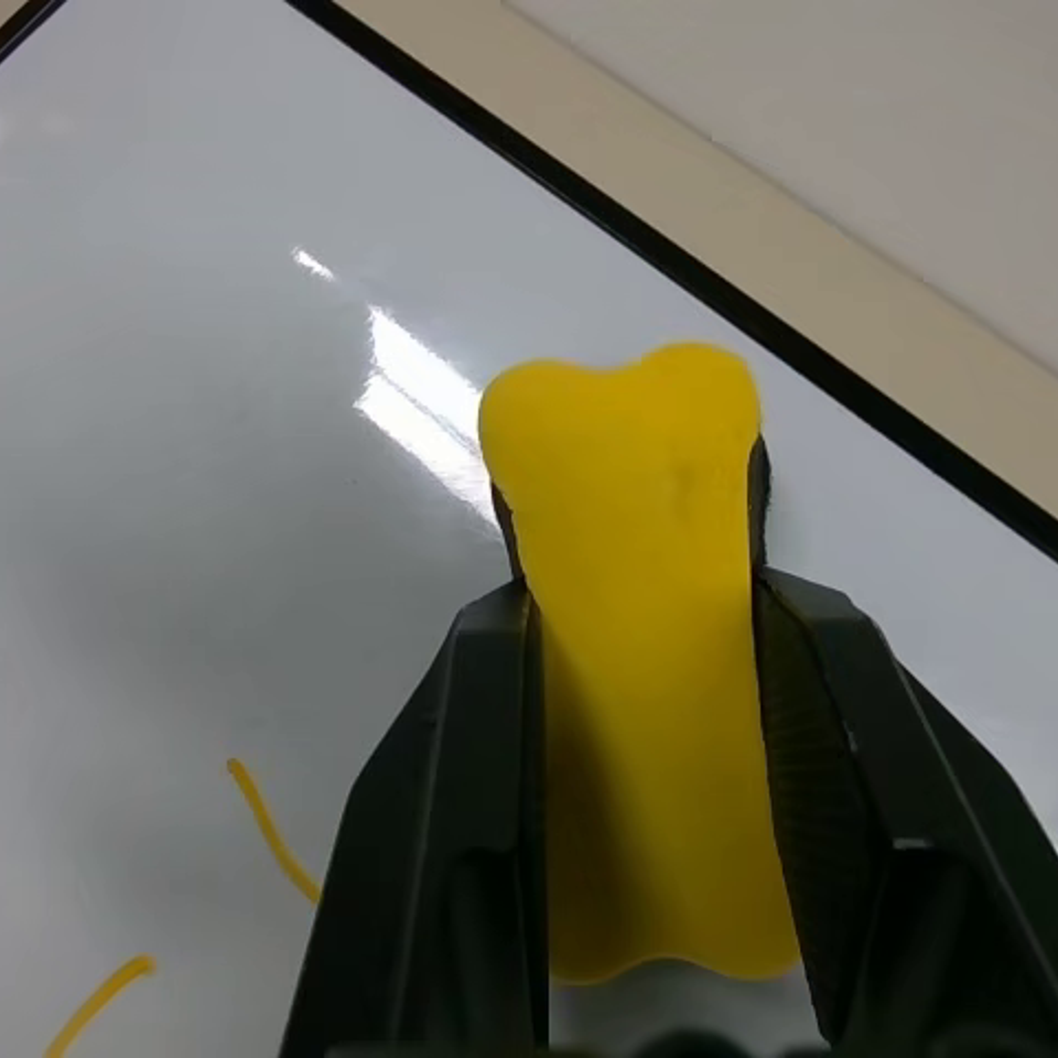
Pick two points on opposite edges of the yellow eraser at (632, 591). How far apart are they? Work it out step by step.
True size ≈ 6.5 cm
Opposite edges: (616, 366), (659, 957)
Apparent size = √((659 - 616)² + (957 - 366)²) = 593 px
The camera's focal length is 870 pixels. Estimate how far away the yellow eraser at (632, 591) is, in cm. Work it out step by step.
Distance from the camera = focal length · true size / apparent size = 870 · 6.5 / 593 = 9.5 cm
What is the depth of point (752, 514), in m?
0.100
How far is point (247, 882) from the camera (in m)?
0.115
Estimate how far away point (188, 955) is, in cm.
11.3
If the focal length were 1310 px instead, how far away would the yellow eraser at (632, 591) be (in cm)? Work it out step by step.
Distance from the camera = focal length · true size / apparent size = 1310 · 6.5 / 593 = 14.4 cm
